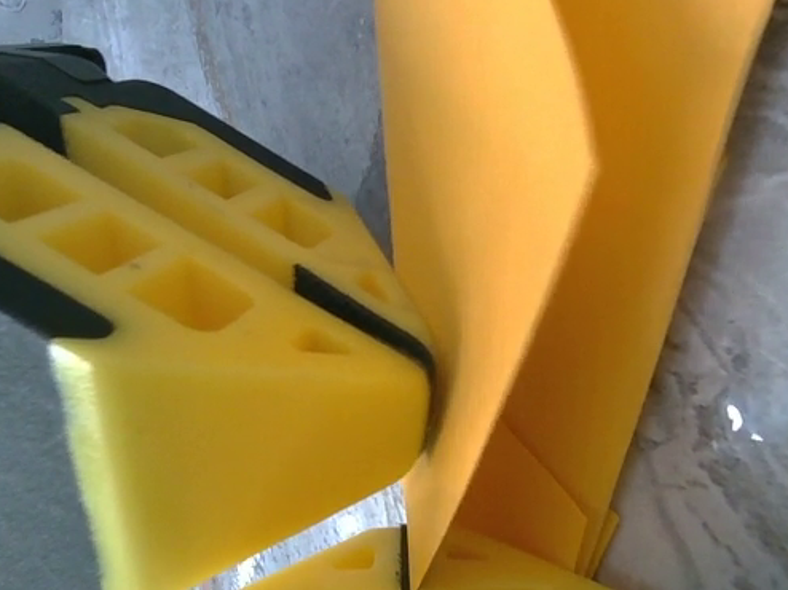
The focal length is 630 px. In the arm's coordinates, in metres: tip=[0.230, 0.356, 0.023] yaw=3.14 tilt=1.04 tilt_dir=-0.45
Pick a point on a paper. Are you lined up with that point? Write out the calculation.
Paper: at (640, 176)
Spot straight below the gripper: (409, 555)
Gap right in the picture ≈ 0.036 m
Gap up in the picture ≈ 0.051 m
Picture right, in the arm's axes = (cos(yaw), sin(yaw)) = (cos(3.14), sin(3.14)) = (-1.000, 0.002)
Picture up, in the arm's axes = (-sin(yaw), cos(yaw)) = (-0.002, -1.000)
Move = gap right × picture right + gap up × picture up = 0.036 × (-1.000, 0.002) + 0.051 × (-0.002, -1.000) = (-0.036, -0.051) m
Goal = tip + move = (0.230, 0.356) + (-0.036, -0.051) = (0.194, 0.305) m
Length of the move = √((-0.036)² + (-0.051)²) = 0.062 m
Lined up (within 0.02 m)? 0.062 ≥ 0.02, so no
